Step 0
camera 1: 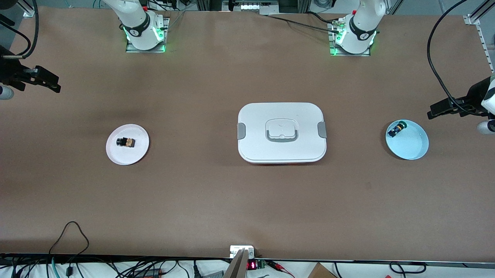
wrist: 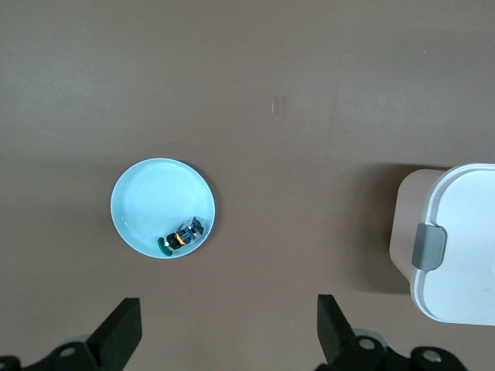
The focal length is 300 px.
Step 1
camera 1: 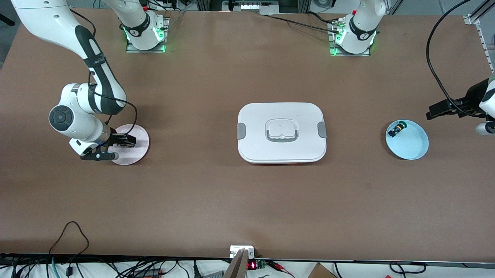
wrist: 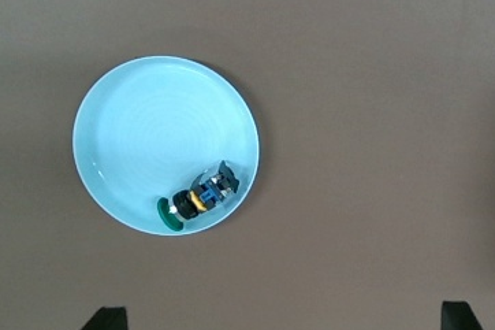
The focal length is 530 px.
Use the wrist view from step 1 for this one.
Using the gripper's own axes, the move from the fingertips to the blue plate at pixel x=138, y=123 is eighteen centimetres to the left, two centimetres up and thirty-eight centimetres forward.
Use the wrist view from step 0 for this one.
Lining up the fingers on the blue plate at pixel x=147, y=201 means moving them eighteen centimetres to the left and one centimetre up.
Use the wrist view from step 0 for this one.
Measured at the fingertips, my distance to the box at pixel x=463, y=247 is thirty-eight centimetres.
